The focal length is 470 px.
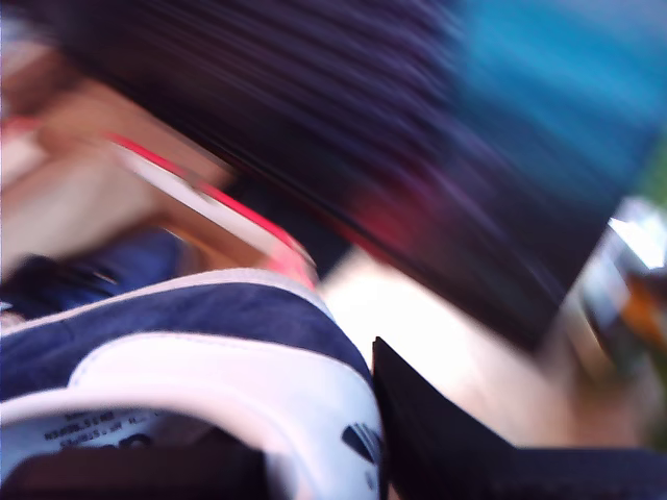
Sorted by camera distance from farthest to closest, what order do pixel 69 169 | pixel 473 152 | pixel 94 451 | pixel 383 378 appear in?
pixel 69 169 → pixel 473 152 → pixel 383 378 → pixel 94 451

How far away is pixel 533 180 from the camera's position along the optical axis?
0.740 feet

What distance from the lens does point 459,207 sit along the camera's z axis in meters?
0.27

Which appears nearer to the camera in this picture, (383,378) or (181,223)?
(383,378)

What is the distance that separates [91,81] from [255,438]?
73.5cm

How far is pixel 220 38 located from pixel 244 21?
3.2 centimetres

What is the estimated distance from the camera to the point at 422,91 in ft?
0.77

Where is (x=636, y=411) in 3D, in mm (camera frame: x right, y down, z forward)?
(237, 130, 381)

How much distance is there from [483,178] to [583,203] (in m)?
0.05

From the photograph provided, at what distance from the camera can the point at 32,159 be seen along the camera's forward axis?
551mm

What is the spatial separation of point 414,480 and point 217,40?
0.31m

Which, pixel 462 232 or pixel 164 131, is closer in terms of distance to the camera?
pixel 462 232

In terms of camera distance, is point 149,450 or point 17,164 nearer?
point 149,450

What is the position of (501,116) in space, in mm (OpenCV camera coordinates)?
(73, -61, 215)

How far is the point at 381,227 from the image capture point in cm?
32.3

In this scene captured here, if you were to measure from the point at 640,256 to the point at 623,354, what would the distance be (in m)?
0.07

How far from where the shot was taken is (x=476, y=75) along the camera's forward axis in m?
0.21

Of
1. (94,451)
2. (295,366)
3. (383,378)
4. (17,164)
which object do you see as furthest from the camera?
(17,164)

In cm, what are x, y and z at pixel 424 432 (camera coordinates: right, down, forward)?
(1.5, 3.2, 8.2)

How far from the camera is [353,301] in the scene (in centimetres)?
44.9

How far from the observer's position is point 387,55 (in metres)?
0.23

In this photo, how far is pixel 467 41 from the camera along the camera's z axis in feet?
0.67

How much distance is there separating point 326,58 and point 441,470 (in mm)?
238
